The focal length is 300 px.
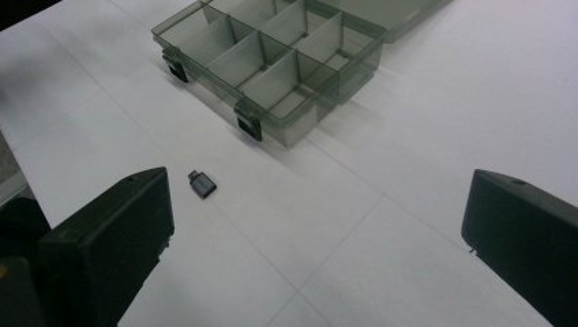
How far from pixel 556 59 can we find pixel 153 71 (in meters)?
0.397

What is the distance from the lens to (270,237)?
0.215 m

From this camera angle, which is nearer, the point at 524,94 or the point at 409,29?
the point at 524,94

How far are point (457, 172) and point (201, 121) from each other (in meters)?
0.224

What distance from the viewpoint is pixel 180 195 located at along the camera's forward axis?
0.803ft

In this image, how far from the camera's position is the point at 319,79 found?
25.6 centimetres

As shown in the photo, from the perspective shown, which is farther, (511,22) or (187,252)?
(511,22)

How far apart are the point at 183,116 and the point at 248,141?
0.078m

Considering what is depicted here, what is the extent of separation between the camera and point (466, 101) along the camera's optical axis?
0.827 feet

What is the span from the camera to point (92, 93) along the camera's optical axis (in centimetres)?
32.9

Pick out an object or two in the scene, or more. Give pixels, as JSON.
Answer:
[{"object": "box", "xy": [273, 64]}]

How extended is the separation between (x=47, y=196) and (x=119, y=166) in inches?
2.68

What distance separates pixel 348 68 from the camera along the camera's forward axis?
0.235 meters

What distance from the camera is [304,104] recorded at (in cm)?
22.1

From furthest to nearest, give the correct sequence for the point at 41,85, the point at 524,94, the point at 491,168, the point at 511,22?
the point at 41,85, the point at 511,22, the point at 524,94, the point at 491,168

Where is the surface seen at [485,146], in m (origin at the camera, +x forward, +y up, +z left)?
(0.228, 0.013, -0.153)

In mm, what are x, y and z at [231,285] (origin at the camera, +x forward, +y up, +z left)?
(202, -84, 39)

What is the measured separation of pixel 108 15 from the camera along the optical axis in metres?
0.410
